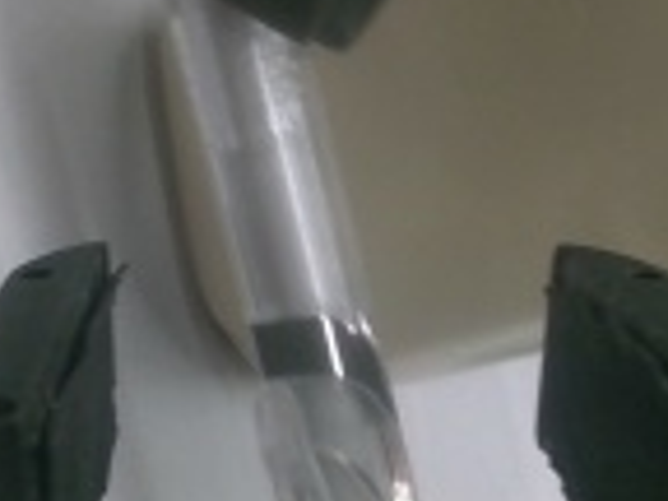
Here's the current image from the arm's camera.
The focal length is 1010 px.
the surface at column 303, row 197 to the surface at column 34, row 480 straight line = 33 millimeters
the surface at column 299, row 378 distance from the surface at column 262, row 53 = 28 millimeters
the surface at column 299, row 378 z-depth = 86 millimeters
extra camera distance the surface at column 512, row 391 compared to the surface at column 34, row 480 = 248 millimeters
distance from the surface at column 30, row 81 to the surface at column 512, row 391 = 200 millimeters
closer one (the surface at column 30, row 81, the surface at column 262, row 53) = The surface at column 262, row 53
